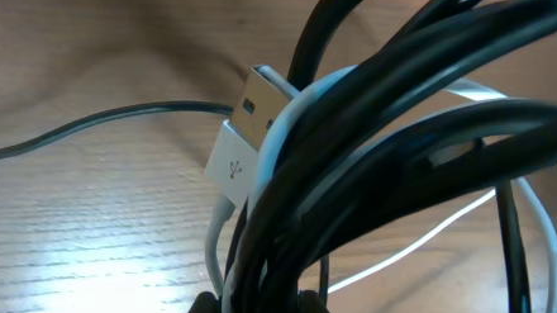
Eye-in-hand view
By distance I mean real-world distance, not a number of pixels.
Between the spot at (382, 9) and the spot at (231, 57), the distance is 11 cm.
The additional distance from the camera to the spot at (552, 99), beyond the spot at (382, 9), is 8 cm.
The spot at (231, 57) lies at roughly 24 cm from the camera.
The spot at (215, 118) has a depth from the camera of 24 cm.
